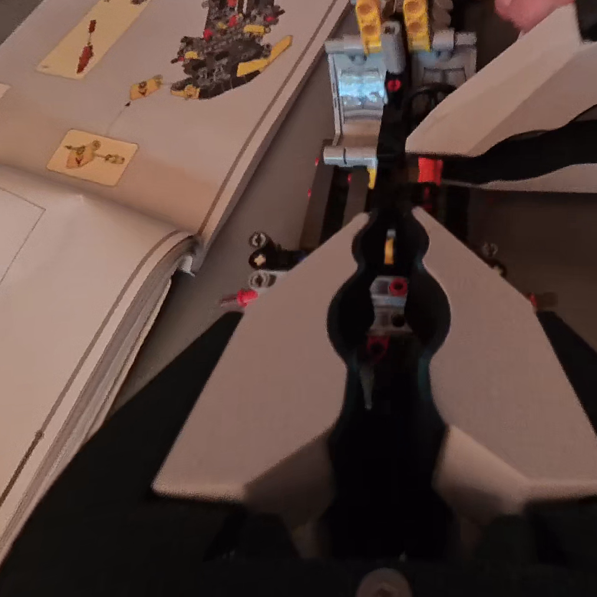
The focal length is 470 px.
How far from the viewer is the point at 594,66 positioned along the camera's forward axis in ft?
0.317

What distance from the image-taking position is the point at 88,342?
0.641ft

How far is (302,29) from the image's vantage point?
0.244m

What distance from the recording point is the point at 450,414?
7.2 centimetres

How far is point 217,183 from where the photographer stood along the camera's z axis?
0.219 metres

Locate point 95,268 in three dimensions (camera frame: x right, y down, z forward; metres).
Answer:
(-0.075, -0.013, 0.204)

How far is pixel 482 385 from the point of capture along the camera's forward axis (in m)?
0.076

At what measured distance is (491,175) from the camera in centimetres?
14.0

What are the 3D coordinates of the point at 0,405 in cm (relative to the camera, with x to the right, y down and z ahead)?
(-10.5, 3.8, 20.4)

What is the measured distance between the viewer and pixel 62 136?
0.852 ft

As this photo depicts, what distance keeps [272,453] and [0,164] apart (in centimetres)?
23.1

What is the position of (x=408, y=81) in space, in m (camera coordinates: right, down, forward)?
(0.042, -0.080, 0.164)

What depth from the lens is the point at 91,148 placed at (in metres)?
0.250
